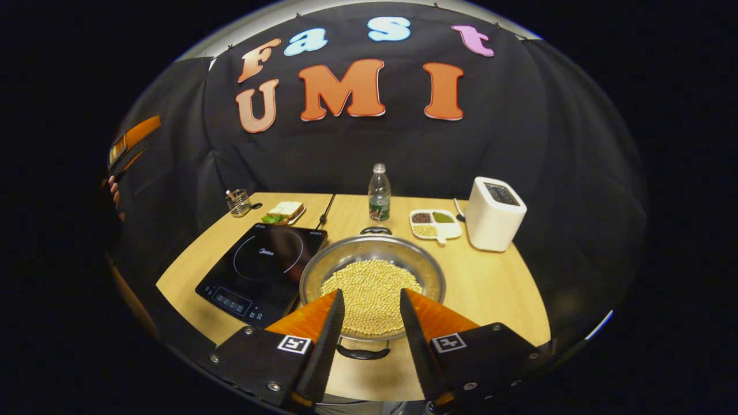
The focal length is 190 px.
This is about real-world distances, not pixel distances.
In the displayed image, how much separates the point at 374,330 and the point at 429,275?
154 mm

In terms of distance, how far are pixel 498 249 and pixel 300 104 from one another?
88.4 centimetres

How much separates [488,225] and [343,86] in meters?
0.696

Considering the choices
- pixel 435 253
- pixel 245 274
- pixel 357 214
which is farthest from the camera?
pixel 357 214

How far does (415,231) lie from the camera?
0.487m

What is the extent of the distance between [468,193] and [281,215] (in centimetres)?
73.7

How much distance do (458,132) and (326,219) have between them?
1.972 ft

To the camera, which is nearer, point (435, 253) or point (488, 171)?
point (435, 253)

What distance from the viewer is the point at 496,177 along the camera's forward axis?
64.5 cm

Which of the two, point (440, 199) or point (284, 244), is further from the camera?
point (440, 199)

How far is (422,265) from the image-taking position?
1.100ft

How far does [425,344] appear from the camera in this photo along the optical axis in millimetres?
67

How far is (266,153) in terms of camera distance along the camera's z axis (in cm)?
71.1

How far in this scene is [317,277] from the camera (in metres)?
0.312

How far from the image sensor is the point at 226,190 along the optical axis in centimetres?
80.6

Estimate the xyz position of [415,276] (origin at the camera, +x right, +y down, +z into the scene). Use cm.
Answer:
(9.0, 14.6, 33.7)

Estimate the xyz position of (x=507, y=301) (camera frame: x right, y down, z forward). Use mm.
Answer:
(286, 210, 259)

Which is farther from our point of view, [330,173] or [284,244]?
[330,173]

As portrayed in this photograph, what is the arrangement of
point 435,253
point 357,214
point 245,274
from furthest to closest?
point 357,214 → point 435,253 → point 245,274

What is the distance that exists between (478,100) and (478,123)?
11.0cm

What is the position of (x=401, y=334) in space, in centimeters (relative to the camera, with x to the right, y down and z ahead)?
(4.5, 19.8, 20.7)

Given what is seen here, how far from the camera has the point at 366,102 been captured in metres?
0.566

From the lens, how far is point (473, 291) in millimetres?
303
